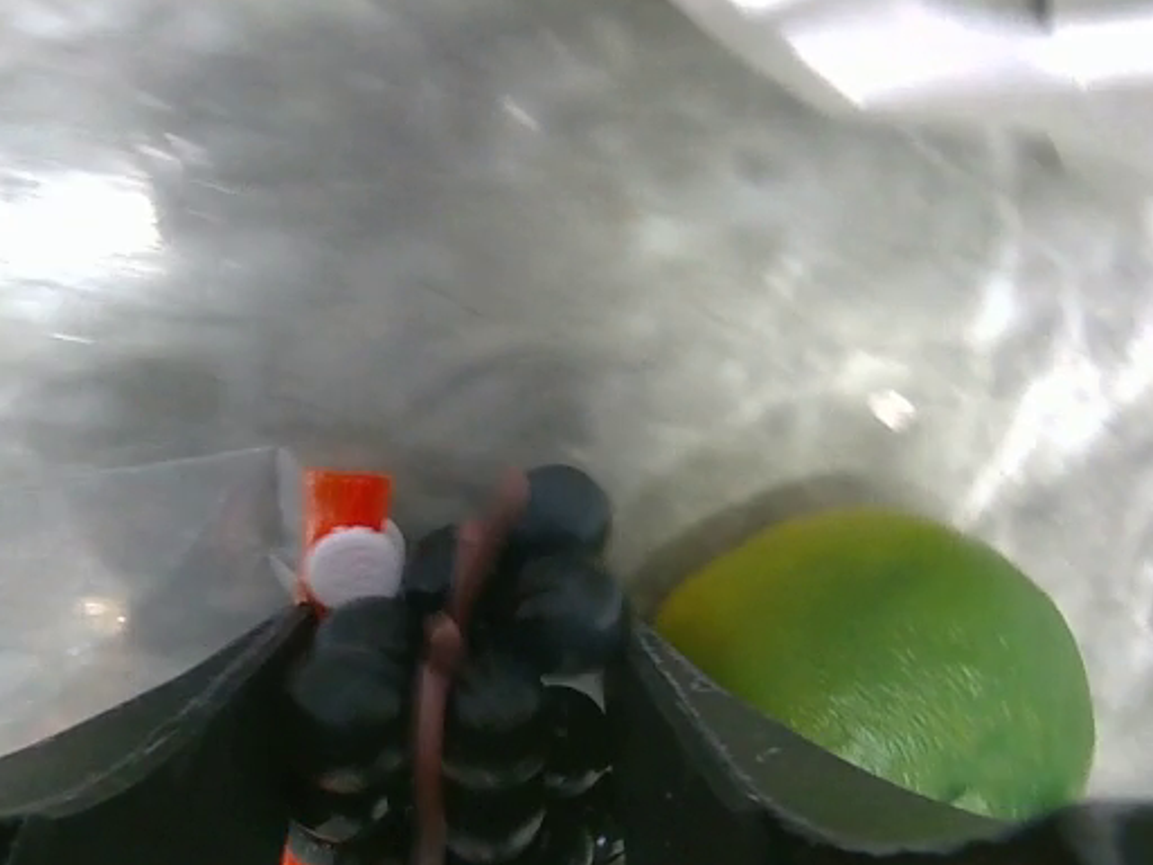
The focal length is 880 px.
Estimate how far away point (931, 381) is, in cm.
16.7
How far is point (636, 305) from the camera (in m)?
0.148
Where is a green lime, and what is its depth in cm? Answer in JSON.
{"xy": [879, 631], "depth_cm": 12.5}
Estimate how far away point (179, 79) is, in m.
0.121
